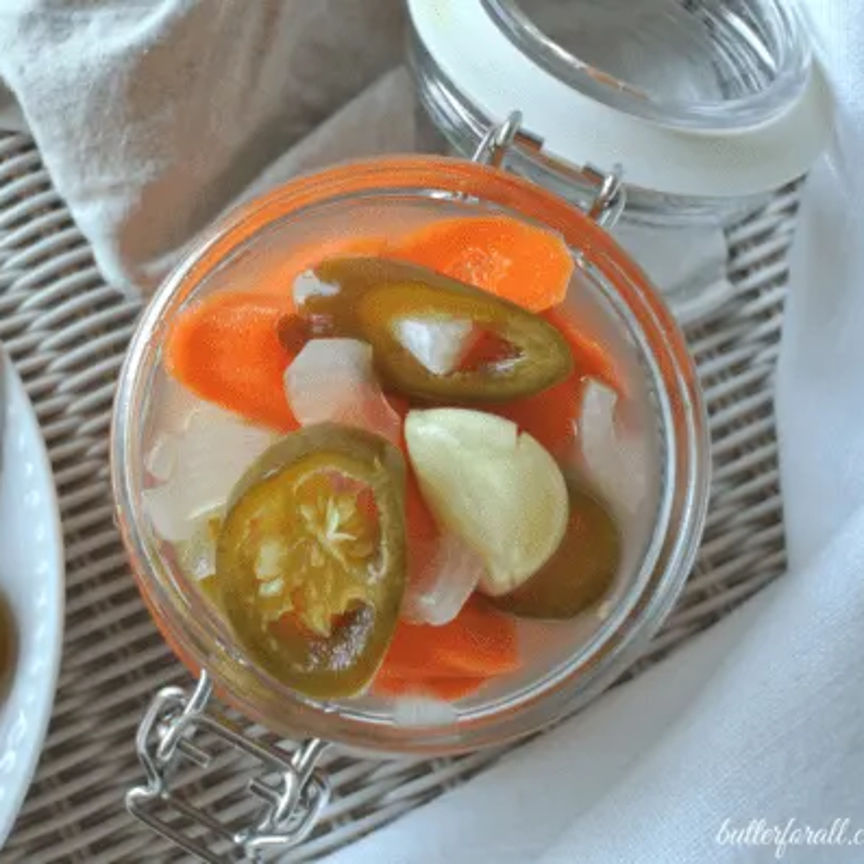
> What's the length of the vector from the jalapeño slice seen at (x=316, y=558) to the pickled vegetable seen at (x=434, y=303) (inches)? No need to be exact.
2in
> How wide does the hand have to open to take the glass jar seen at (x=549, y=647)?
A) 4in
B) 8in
A
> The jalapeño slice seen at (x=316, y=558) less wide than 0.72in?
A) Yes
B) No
B
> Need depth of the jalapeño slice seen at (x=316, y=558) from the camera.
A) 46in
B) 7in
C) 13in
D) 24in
C
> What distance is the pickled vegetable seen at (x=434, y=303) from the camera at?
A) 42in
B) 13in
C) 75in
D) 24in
B
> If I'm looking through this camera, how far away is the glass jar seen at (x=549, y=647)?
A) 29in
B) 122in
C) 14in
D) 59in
C
